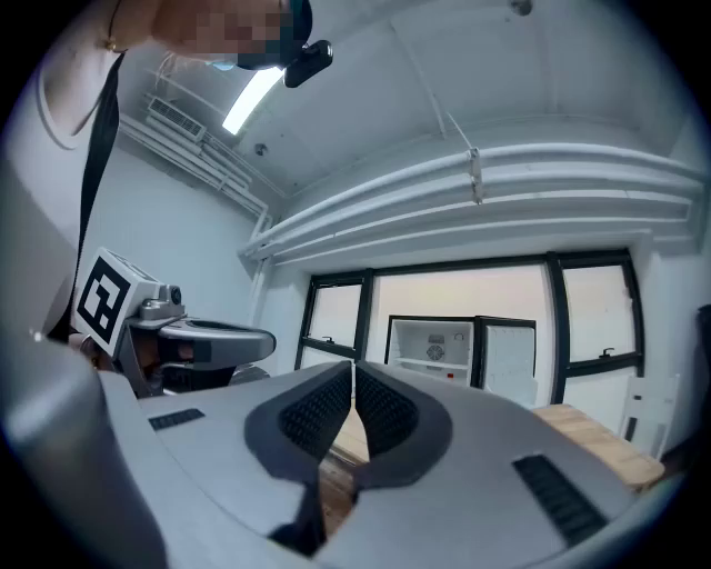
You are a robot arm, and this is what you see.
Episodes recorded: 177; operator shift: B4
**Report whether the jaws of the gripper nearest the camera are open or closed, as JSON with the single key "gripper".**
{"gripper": "closed"}

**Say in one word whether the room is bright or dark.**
Bright

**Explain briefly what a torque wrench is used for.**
A torque wrench is used to tighten a bolt or nut to a specific torque.

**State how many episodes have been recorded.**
177 episodes

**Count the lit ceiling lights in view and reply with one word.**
One

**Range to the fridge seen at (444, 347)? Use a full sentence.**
Relative to the camera, the fridge seen at (444, 347) sits at a depth of 0.8 m.

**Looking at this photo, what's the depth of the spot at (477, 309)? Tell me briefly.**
The depth at the spot at (477, 309) is 1.1 m.

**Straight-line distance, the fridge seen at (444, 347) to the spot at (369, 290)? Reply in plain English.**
Straight-line distance, the fridge seen at (444, 347) to the spot at (369, 290): 1.0 m.

